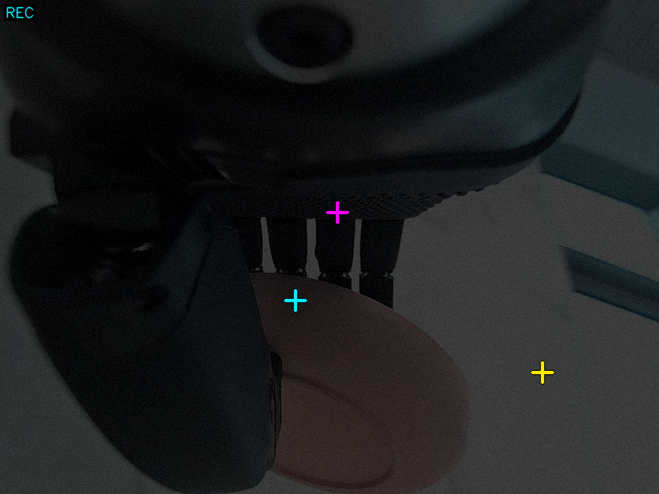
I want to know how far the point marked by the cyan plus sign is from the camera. 11.3 cm.
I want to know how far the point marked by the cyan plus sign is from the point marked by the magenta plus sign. 4.7 cm.
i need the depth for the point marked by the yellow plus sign 49.0 cm.
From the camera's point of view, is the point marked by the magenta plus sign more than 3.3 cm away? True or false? True.
